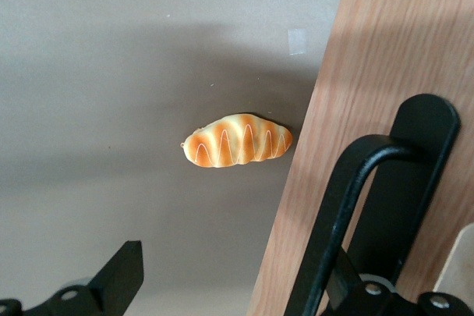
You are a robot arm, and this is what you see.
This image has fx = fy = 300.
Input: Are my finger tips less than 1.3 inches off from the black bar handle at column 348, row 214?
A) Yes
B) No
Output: B
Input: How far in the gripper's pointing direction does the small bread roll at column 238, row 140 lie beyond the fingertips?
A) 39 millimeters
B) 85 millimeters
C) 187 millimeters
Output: C
